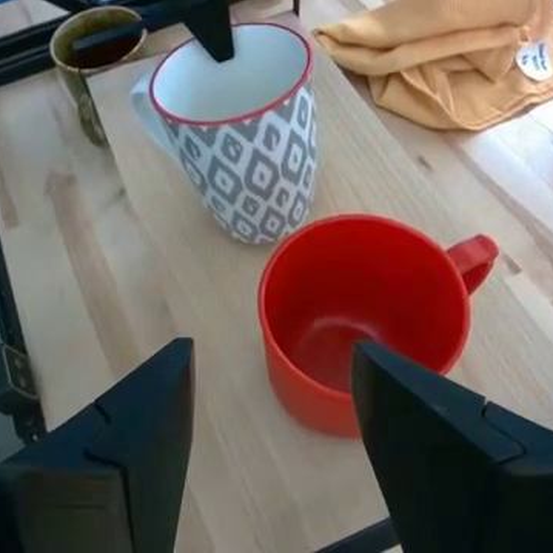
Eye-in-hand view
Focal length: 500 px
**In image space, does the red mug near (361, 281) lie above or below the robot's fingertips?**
above

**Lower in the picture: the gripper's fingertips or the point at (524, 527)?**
the point at (524, 527)

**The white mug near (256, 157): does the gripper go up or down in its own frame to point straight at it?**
up

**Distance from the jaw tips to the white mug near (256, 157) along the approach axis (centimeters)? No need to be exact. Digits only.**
16

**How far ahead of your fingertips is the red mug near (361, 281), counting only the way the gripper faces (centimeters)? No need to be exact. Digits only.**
14

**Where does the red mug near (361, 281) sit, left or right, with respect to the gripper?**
right

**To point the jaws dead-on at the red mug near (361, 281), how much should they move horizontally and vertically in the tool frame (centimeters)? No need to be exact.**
right 5, then down 4

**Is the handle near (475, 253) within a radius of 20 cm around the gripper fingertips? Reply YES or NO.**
YES

